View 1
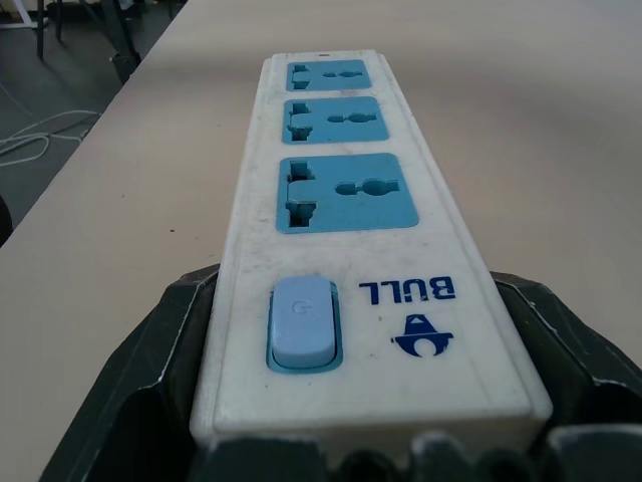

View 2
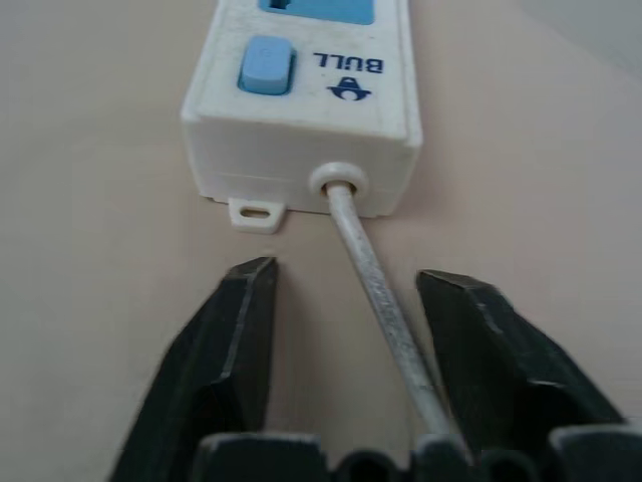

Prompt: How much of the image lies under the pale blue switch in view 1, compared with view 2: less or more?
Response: less

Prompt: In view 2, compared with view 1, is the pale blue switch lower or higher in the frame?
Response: higher

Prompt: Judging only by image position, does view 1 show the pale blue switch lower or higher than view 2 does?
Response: lower

